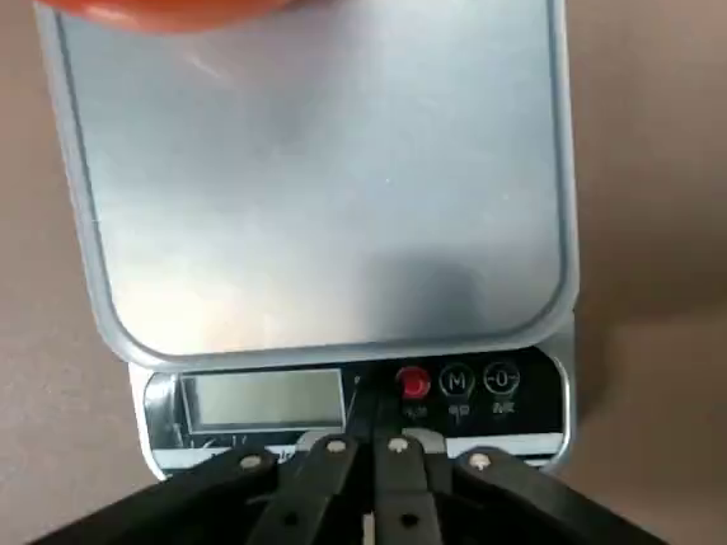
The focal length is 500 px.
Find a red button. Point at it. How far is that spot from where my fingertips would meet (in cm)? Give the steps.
Where the fingertips would meet: at (382, 407), depth ≈ 15.6 cm
Red button: at (413, 384), depth ≈ 16.1 cm
Ahead = object depth - fingertip depth = 16.1 - 15.6 = 0.5 cm
Right of the fingertips ≈ 1.0 cm
Down from the fingertips ≈ -0.6 cm
Distance = sqrt(ahead^2 + right^2 + down^2) = sqrt(0.5^2 + 1.0^2 + (-0.6)^2) = 1.3 cm
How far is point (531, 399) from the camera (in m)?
0.161
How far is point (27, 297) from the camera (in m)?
0.183
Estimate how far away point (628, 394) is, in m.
0.179
